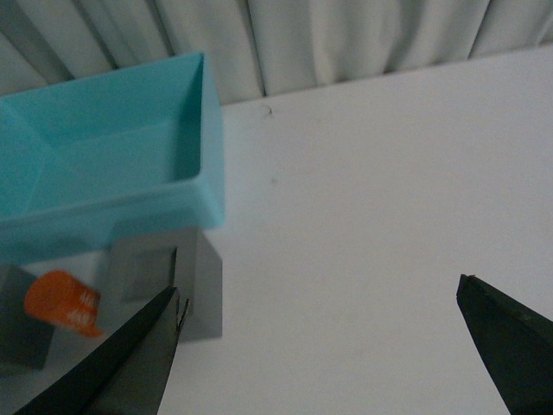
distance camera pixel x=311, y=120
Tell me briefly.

I'd say 20.5 inches.

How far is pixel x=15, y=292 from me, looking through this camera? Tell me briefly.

Estimated at 14.1 inches.

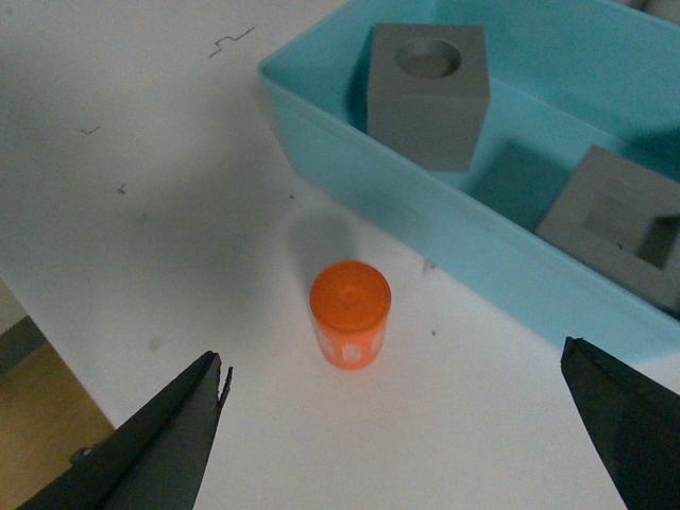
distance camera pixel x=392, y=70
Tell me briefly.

I'd say 12.7 inches.

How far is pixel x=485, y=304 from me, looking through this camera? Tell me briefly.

Estimated at 12.6 inches.

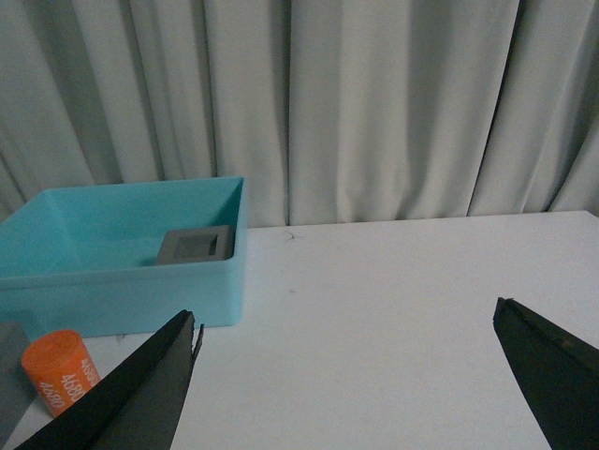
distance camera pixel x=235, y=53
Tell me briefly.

I'd say 19.7 inches.

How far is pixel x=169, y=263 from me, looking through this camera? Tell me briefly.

Estimated at 17.5 inches.

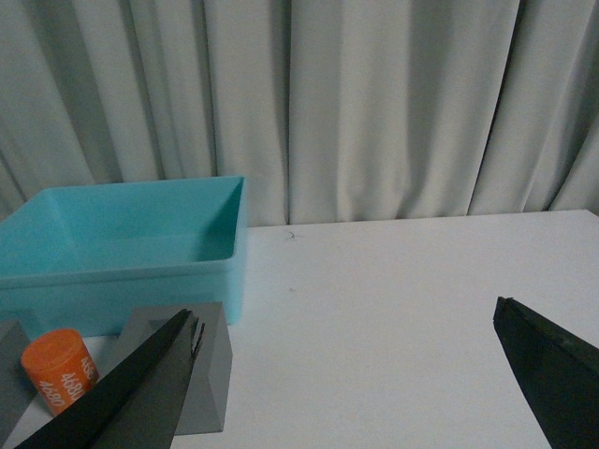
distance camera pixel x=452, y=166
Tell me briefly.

I'd say 24.9 inches.

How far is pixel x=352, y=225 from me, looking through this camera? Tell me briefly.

Estimated at 26.3 inches.

